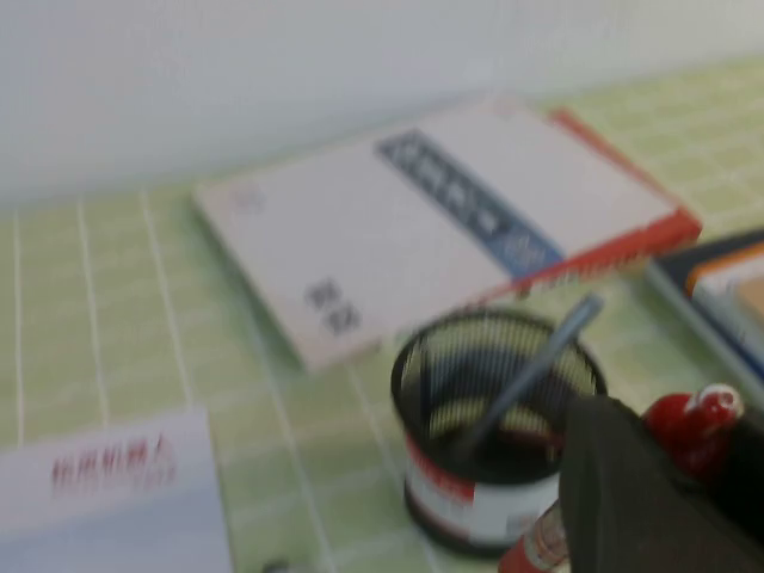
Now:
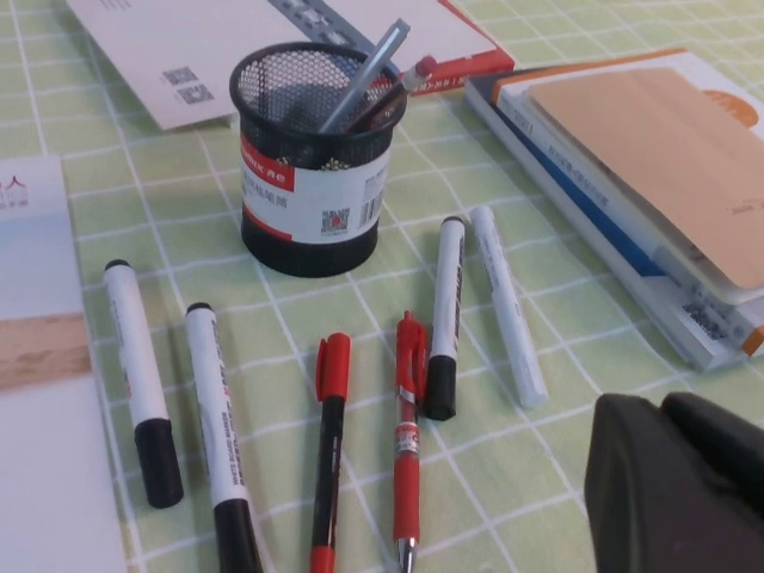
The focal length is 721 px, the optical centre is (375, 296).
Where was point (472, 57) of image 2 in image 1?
[649, 226]
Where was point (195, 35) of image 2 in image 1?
[337, 232]
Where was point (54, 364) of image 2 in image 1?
out of view
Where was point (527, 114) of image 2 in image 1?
[737, 317]
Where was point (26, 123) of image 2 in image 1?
[171, 363]
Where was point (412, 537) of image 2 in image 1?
out of view
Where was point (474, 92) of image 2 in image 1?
[660, 275]
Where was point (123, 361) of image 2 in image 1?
out of view
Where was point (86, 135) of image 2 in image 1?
[232, 373]
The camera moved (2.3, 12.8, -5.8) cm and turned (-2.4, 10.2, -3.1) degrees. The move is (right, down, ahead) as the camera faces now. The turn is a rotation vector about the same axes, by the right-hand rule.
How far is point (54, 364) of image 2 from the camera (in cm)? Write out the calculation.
Same point in image 1: out of view, so can't triangulate
Depth ≈ 35.2 cm
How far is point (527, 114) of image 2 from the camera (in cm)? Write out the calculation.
Same point in image 1: (737, 317)
Lens distortion: small
With the camera's turn undone = (737, 317) rotated by (2.4, -10.2, 3.1) degrees = (587, 301)
Shift in y = 301 − 114 = 187 px
Pixels from centre = 301 − 296 = 5 px
Depth = (focal length × move down − pixels from centre × move ahead) / shift = (721 × 12.8 − 5 × (-5.8)) / 187 = (9228.8 − (-29)) / 187 = 9257.8 / 187 = 49.5 cm
